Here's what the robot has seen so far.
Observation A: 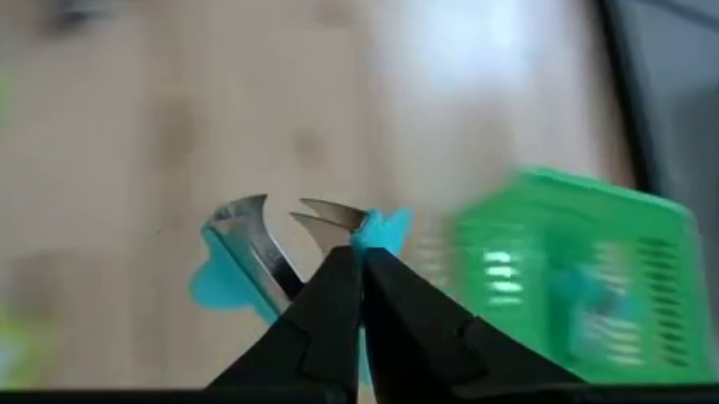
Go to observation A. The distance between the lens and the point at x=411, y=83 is 31cm.
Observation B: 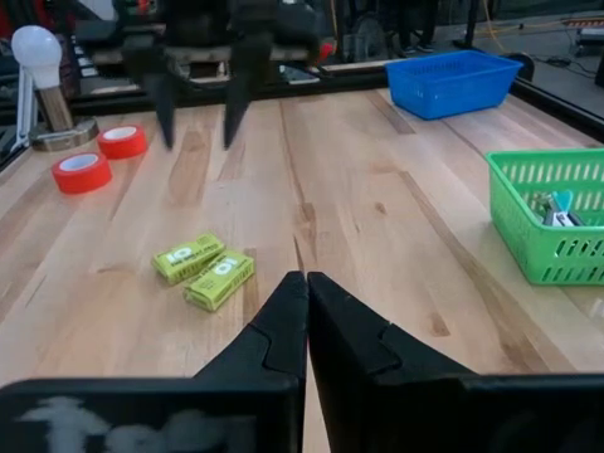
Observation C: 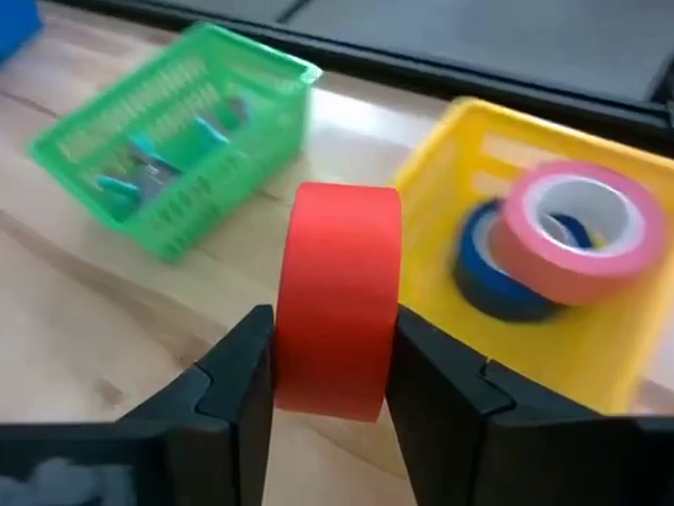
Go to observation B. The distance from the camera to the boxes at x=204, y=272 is 30cm.
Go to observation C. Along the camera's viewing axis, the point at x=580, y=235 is 22cm out.
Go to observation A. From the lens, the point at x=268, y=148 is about 25cm away.
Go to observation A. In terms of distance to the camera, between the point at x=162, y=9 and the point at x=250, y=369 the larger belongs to the point at x=162, y=9.
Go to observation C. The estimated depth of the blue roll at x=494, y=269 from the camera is 22cm.
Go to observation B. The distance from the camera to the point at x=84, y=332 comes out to 27cm.
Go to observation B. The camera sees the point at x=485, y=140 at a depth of 50cm.
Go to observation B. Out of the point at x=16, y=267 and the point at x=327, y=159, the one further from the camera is the point at x=327, y=159.
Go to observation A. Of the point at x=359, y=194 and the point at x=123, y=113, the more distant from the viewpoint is the point at x=359, y=194.
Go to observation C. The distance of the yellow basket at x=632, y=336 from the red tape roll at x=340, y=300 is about 14cm.
